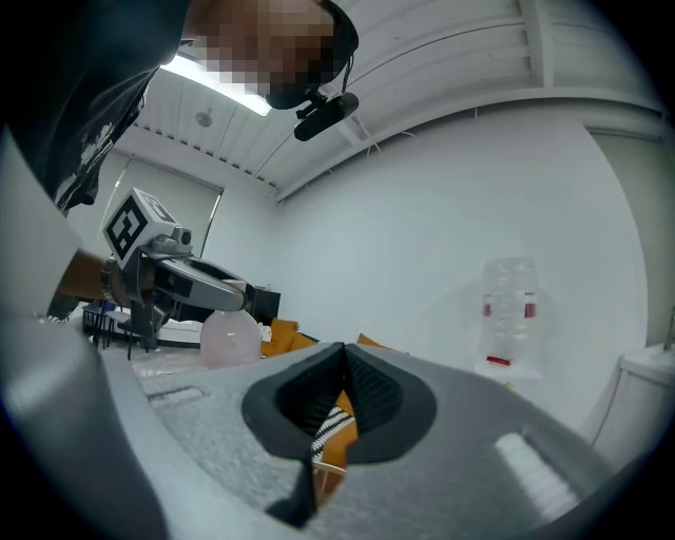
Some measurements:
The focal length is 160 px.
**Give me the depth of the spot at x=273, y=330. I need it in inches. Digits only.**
73.1

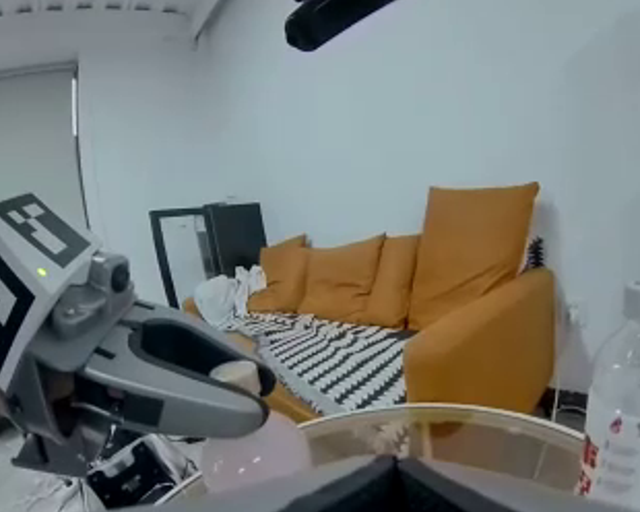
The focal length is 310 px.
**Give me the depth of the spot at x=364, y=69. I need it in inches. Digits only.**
54.3

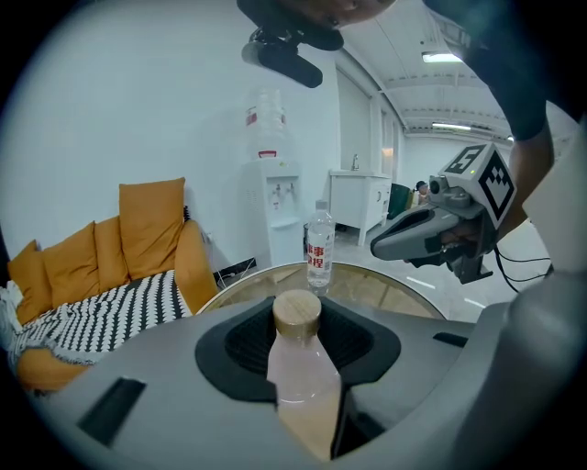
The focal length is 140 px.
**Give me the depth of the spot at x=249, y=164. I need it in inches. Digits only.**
32.7

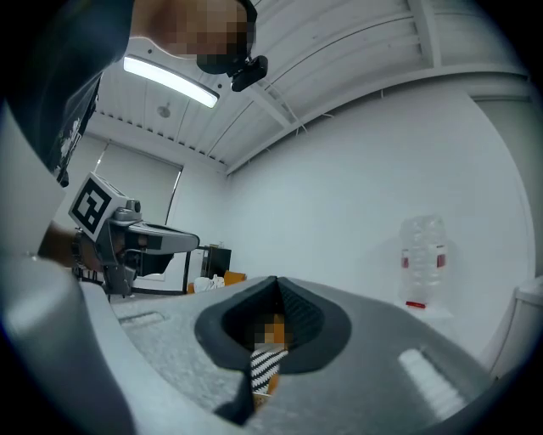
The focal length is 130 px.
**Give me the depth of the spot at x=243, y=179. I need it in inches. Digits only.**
104.8

